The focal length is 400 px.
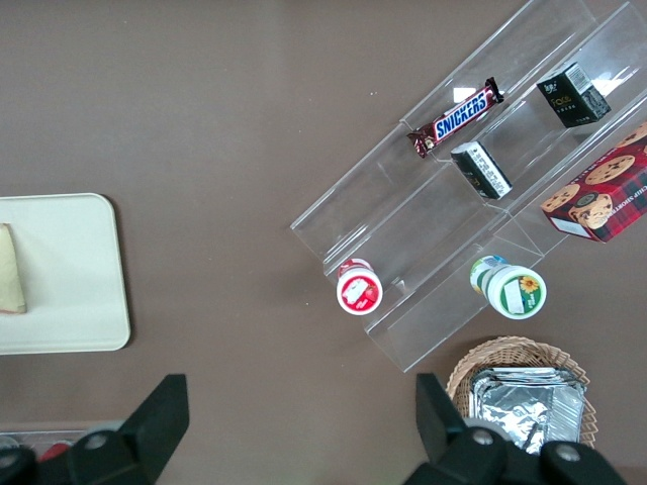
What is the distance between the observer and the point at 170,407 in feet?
0.413

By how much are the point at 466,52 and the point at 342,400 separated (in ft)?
1.887

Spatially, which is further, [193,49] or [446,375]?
[446,375]

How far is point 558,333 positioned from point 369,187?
38.9cm

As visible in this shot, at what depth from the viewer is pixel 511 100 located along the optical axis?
0.569 meters

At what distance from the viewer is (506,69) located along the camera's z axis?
0.572 meters

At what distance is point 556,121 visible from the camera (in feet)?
1.933

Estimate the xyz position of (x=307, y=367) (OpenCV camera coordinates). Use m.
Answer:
(-0.036, 0.212, 0.664)

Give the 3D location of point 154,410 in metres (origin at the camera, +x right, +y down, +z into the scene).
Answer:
(-0.051, 0.050, 0.117)

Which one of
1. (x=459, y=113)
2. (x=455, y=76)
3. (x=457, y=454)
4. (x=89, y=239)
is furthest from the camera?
(x=89, y=239)

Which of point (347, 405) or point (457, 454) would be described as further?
point (347, 405)

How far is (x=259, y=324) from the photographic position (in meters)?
0.653

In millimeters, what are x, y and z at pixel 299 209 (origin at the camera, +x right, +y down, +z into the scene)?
(-46, -46, 622)

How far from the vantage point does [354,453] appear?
2.254ft

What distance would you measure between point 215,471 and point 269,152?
553 millimetres

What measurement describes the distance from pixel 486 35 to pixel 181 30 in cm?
43.7

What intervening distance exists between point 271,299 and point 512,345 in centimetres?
38.4

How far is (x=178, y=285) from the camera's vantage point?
0.647 m

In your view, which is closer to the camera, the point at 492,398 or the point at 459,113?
the point at 459,113

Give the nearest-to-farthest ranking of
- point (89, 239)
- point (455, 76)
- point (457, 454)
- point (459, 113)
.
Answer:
point (457, 454) < point (459, 113) < point (455, 76) < point (89, 239)

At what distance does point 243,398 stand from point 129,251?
12.00 inches

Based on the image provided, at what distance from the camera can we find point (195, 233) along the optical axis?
633 mm

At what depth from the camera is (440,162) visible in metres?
0.597
